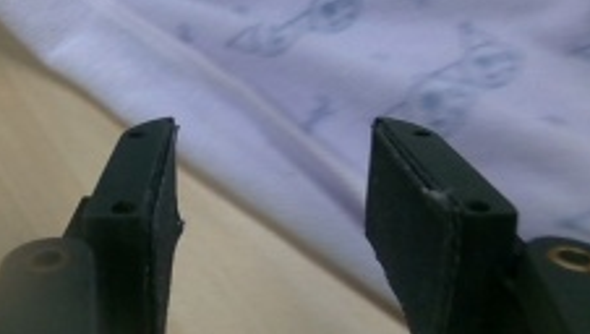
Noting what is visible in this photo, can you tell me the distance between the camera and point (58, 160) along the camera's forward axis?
0.206 meters

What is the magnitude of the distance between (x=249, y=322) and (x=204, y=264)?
2.3cm

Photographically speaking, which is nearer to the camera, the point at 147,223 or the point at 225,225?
the point at 147,223

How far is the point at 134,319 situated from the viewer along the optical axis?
7.3 centimetres

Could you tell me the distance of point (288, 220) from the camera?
18.0 centimetres

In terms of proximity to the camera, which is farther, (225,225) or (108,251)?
(225,225)

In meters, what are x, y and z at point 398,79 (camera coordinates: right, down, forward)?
(0.035, -0.030, 0.199)

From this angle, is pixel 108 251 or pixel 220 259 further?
pixel 220 259

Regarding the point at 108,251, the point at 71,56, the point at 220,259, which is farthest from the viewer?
the point at 71,56

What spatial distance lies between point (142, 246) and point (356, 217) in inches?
4.46

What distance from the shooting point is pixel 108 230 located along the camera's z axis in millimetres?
70

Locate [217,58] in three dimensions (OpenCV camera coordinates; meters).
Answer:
(-0.031, -0.043, 0.224)

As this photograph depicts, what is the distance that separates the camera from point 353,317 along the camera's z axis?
162 mm

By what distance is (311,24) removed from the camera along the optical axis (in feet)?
0.739

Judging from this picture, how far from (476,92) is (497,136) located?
19mm

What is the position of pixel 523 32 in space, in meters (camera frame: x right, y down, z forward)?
(0.080, -0.048, 0.209)

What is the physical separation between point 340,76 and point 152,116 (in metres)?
0.072

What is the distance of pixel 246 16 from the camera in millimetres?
232

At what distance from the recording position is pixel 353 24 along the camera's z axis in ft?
0.729

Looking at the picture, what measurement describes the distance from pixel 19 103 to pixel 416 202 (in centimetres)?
19.8

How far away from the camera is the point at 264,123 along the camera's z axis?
0.660ft

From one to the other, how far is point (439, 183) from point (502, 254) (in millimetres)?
12

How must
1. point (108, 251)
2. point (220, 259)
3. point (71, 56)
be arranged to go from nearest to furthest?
1. point (108, 251)
2. point (220, 259)
3. point (71, 56)
